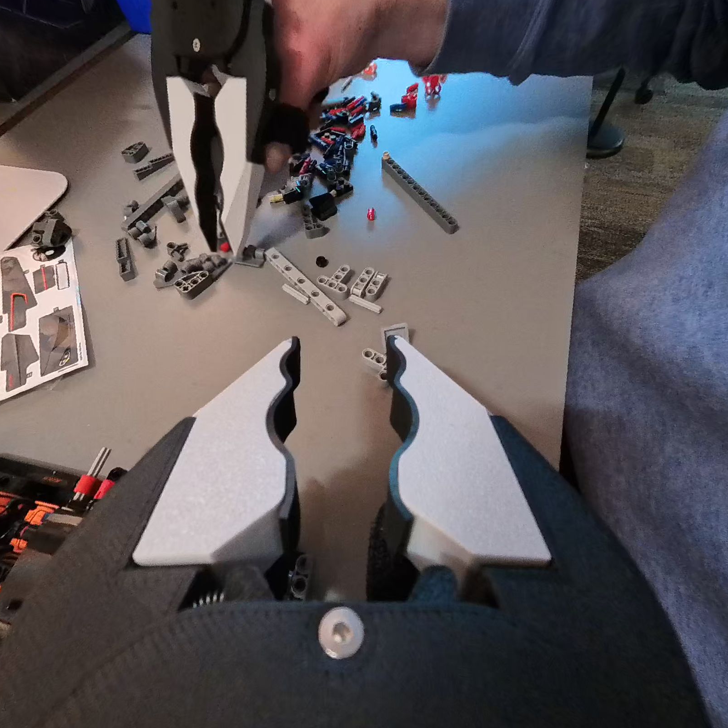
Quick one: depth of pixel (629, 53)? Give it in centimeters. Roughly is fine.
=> about 31 centimeters
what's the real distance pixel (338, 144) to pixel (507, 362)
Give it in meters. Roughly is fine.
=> about 0.25 meters
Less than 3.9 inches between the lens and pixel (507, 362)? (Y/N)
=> N
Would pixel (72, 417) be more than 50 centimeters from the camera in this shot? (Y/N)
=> N
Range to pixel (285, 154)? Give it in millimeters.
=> about 245 millimeters
